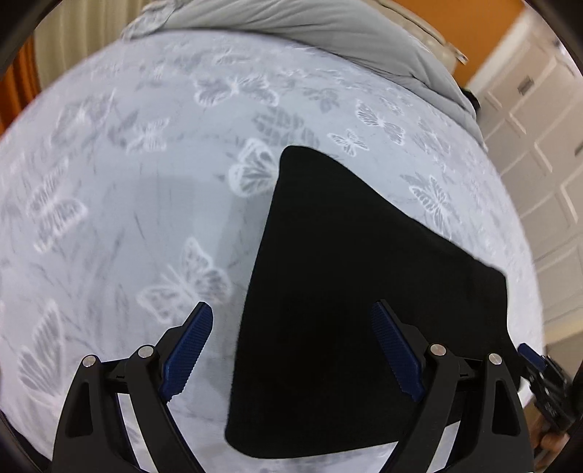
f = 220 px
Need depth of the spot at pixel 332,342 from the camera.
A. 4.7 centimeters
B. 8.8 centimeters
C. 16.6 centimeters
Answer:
C
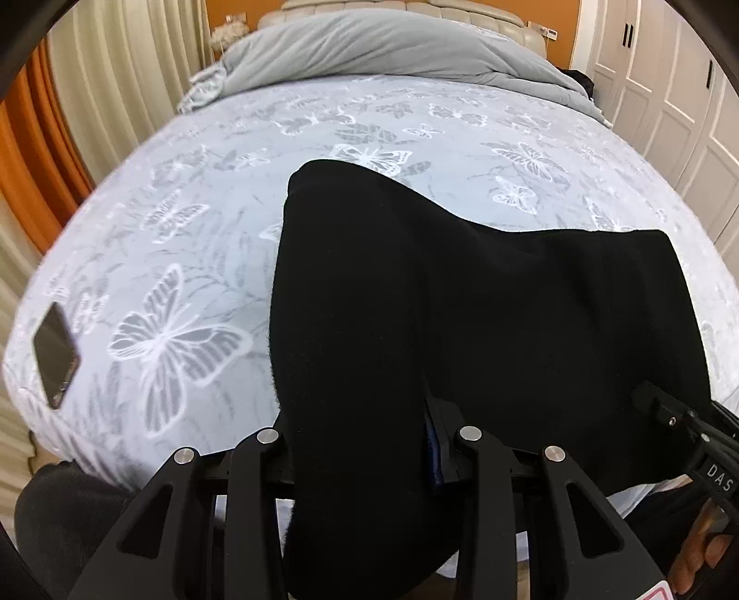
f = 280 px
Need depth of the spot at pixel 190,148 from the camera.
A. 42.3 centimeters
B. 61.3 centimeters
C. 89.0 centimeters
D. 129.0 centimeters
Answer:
A
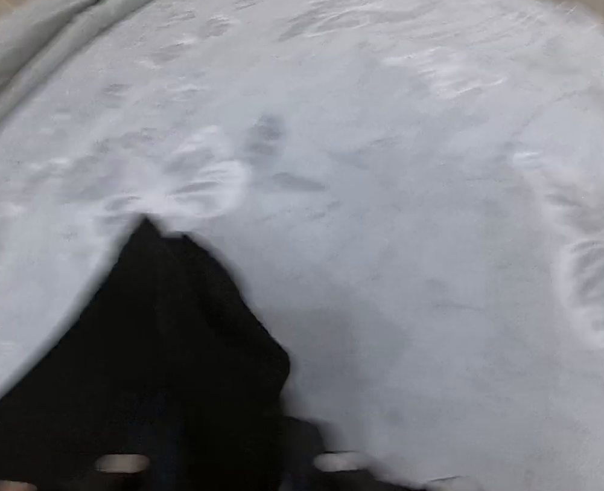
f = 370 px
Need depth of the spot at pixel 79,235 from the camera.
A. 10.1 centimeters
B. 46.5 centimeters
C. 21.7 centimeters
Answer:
C
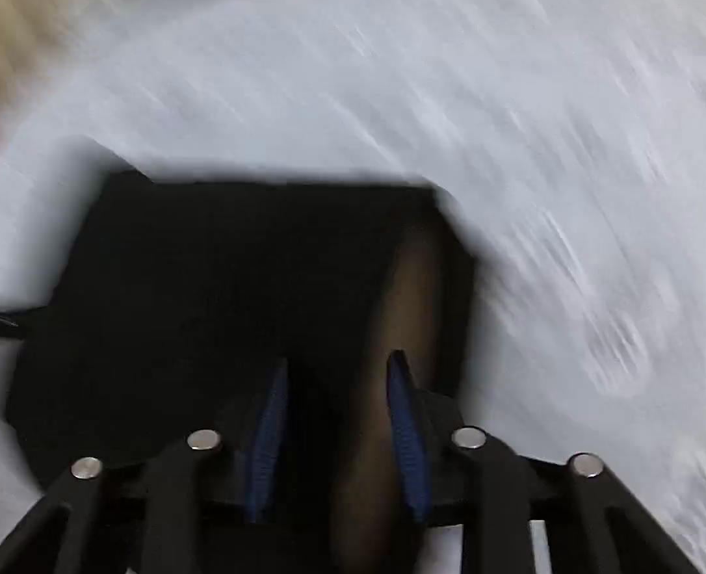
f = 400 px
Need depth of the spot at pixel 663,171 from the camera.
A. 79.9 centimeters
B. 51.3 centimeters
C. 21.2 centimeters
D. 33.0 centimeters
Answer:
C
